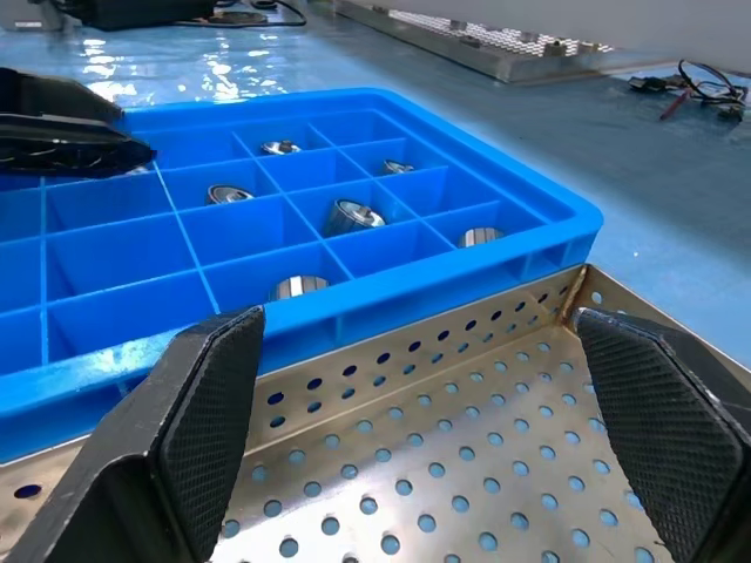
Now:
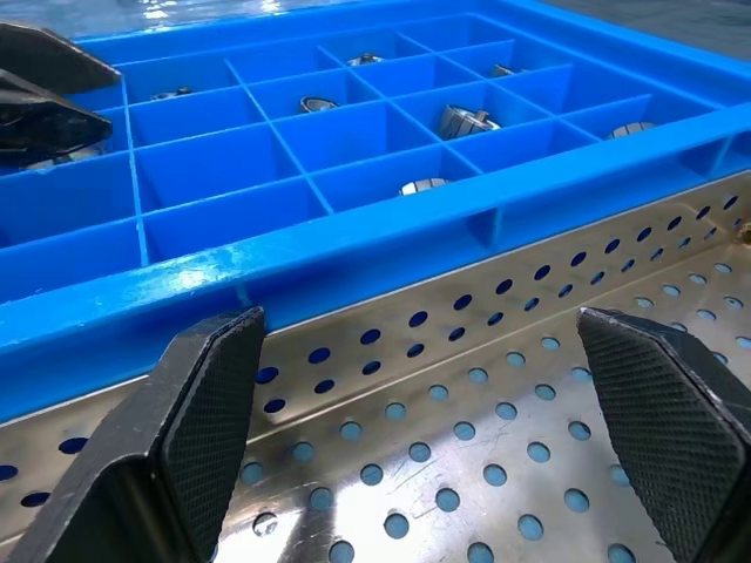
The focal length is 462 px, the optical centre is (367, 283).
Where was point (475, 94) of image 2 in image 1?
[363, 190]
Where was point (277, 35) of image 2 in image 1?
[196, 124]
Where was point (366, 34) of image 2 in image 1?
[279, 125]
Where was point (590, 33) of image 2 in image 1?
[460, 144]
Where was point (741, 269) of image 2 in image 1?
[563, 348]
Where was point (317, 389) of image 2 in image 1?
hidden
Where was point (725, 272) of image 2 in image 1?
[551, 351]
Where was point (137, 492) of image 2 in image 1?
on the gripper
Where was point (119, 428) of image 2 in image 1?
on the gripper
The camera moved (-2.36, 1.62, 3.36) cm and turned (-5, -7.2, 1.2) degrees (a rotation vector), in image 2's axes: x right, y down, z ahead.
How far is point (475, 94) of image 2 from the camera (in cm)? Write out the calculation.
In image 1: (363, 190)
Lens distortion: small
Without the rotation = (363, 190) rotated by (5, 7.2, -1.2) degrees = (419, 146)
Parallax in x = 419 - 475 = -56 px
Pixels from centre = 419 - 367 = 52 px
Depth = (focal length * move right - pixels from centre * move ahead) / parallax = (462 * (-2.36) - 52 * 3.36) / (-56) = (-1090.32 - 174.72) / (-56) = -1265.04 / (-56) = 22.6 cm
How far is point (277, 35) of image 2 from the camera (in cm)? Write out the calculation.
In image 1: (196, 124)
Lens distortion: small
Without the rotation = (196, 124) rotated by (5, 7.2, -1.2) degrees = (251, 88)
Parallax in y = 88 - 35 = 53 px
Pixels from centre = 88 - 283 = -195 px
Depth = (focal length * move down - pixels from centre * move ahead) / parallax = (462 * 1.62 - (-195) * 3.36) / 53 = (748.44 - (-655.2)) / 53 = 1403.64 / 53 = 26.5 cm
